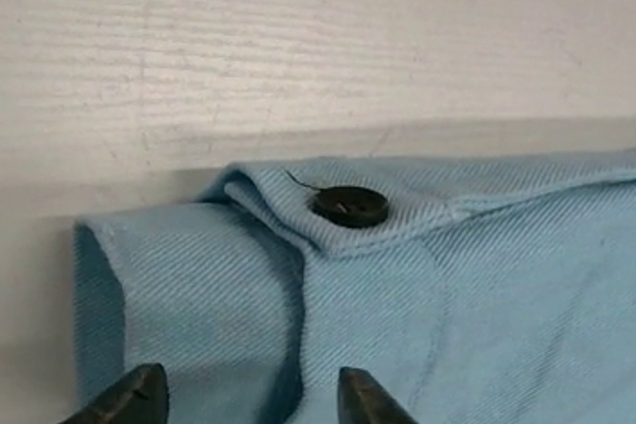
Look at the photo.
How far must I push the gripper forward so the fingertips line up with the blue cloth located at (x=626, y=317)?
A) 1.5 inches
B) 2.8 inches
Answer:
B
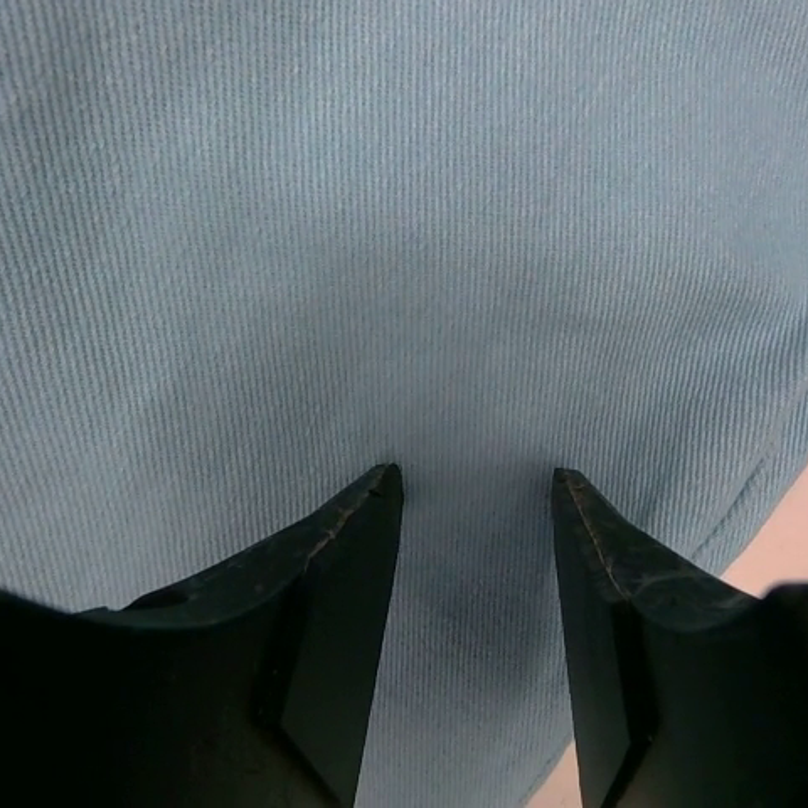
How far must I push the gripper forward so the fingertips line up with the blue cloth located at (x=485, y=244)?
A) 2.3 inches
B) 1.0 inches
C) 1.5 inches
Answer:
B
